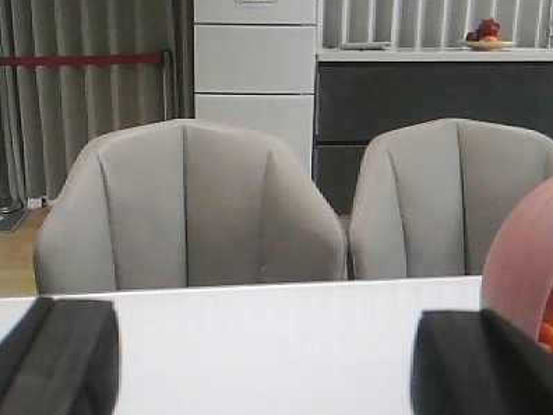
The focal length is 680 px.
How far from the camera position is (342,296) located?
85.9 centimetres

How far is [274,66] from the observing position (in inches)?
123.07

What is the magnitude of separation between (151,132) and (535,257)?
924 mm

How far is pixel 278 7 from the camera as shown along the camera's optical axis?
10.030 ft

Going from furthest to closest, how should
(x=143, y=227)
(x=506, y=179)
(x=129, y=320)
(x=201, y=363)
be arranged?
(x=506, y=179) → (x=143, y=227) → (x=129, y=320) → (x=201, y=363)

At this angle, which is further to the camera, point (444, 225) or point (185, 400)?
point (444, 225)

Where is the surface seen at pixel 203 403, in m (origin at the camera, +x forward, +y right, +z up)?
(0.623, -0.066, -0.176)

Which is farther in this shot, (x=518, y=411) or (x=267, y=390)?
(x=267, y=390)

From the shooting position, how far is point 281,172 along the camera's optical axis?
1135 mm

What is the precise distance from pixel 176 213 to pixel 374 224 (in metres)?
0.330

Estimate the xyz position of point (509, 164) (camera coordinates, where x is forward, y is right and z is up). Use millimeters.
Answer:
(1222, 412, 77)

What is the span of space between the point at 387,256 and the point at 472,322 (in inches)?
41.16

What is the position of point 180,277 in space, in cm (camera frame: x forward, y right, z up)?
(115.2, -16.1, -11.7)

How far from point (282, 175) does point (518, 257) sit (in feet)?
2.741

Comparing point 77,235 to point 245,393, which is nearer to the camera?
point 245,393

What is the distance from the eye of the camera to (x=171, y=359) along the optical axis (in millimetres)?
701

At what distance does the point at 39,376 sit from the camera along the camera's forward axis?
91 mm

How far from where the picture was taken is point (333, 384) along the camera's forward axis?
2.163 ft

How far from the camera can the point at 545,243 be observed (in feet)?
0.971

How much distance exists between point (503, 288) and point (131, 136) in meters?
0.902

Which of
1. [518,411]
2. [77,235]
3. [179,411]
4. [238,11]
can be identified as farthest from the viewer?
[238,11]

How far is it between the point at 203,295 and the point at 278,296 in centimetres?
9.4

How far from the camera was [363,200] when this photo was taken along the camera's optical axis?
113.9cm
